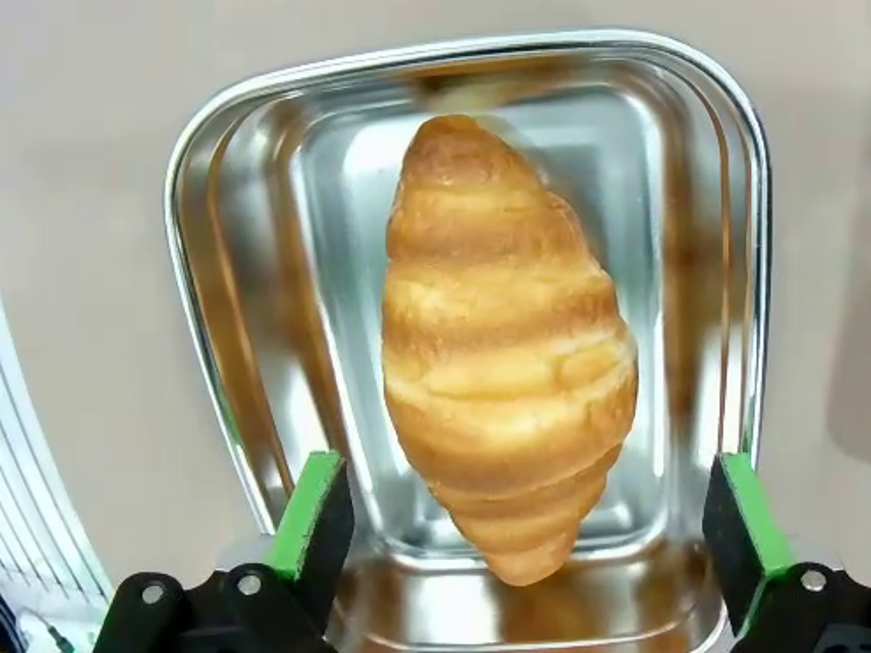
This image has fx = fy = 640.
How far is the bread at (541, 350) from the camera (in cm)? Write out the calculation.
Actual span ≈ 6.2 cm
Endpoints: (384, 350), (634, 350)
Span in the image = 634 − 384 = 250 px
Depth = focal length × actual span ÷ span in the image = 640 × 6.2 ÷ 250 = 15.9 cm
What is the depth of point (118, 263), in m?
0.187
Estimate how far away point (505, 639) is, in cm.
18.8
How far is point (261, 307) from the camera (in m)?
0.167
